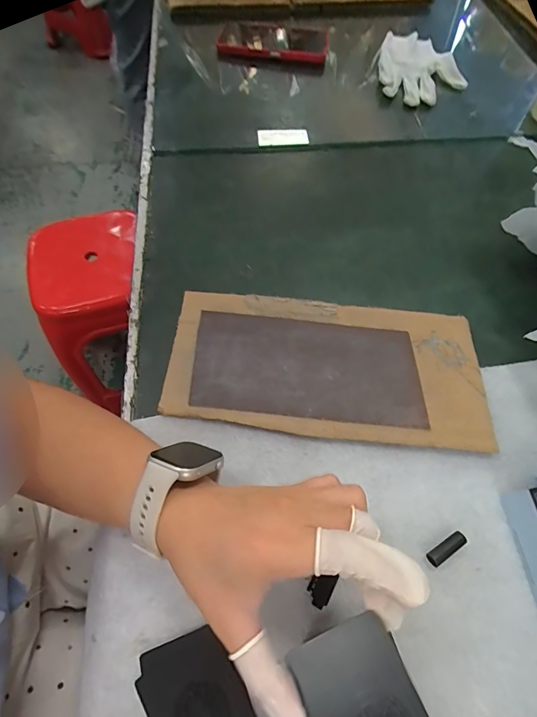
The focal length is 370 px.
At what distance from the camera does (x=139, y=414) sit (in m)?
0.313

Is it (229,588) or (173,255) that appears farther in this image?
(173,255)

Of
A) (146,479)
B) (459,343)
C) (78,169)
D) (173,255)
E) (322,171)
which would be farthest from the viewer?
(78,169)

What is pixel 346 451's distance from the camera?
29.8 centimetres

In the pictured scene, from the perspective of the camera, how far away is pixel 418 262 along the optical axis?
1.300 ft

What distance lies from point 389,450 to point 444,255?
0.761ft

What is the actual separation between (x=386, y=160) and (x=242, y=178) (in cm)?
18.4

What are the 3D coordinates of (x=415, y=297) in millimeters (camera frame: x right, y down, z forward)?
(150, -62, 378)

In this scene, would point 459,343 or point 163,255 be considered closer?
point 459,343

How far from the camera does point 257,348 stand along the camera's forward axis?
1.114 ft

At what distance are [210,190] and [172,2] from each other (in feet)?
1.284

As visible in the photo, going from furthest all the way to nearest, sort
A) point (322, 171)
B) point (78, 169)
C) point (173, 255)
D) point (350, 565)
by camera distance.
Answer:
point (78, 169) → point (322, 171) → point (173, 255) → point (350, 565)

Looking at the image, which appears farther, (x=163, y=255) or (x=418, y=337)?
(x=163, y=255)

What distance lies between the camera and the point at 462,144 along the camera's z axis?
50.0 centimetres

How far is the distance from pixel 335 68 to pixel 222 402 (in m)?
0.799

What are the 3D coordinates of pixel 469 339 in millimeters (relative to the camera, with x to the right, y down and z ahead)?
(190, -18, 351)

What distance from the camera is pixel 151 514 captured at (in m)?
0.218

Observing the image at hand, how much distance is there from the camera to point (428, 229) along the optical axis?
16.41 inches

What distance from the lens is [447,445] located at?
0.301m

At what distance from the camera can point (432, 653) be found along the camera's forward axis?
24.0cm

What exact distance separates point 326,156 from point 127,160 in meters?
1.391

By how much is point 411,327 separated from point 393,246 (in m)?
0.103

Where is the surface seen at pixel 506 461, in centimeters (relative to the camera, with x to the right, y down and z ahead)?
(19.4, 8.4, 30.3)
